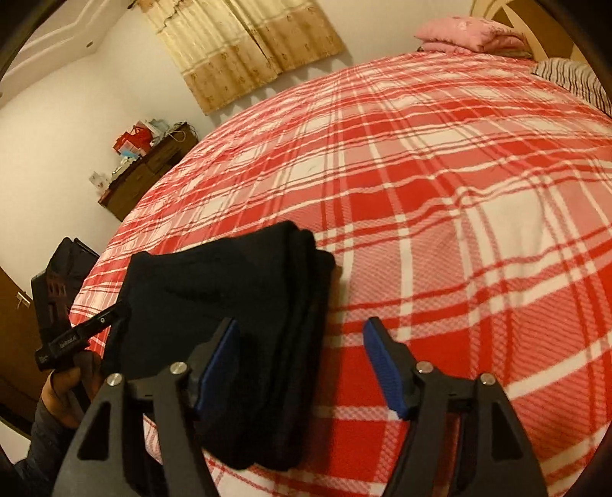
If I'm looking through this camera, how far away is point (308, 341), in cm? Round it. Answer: Somewhere near 11cm.
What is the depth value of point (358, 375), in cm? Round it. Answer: Roughly 10cm.
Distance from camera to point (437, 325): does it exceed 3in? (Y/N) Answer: Y
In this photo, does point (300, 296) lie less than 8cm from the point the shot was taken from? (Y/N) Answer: N
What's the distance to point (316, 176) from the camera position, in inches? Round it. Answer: 9in, roughly.
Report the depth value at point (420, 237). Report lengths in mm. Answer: Depth: 128mm.
